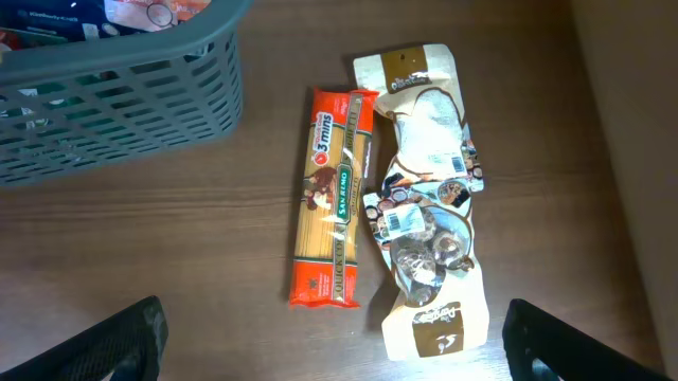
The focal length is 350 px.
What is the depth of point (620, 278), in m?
0.51
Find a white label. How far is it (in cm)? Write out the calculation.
Pixel: (404, 217)
Edges: (387, 225), (421, 216)
Size in the image = √((421 − 387)² + (225 − 216)²) = 35 px
Physical size ≈ 4.8 cm
Depth = focal length × physical size ÷ size in the image = 350 × 4.8 ÷ 35 = 48.0 cm
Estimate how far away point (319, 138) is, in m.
0.46
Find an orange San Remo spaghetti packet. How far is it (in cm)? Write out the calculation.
Pixel: (325, 265)
Edges: (324, 305), (343, 93)
Size in the image = √((343 − 324)² + (305 − 93)²) = 213 px
Physical size ≈ 28.0 cm
Depth = focal length × physical size ÷ size in the image = 350 × 28.0 ÷ 213 = 46.0 cm
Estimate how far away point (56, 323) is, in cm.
41.4
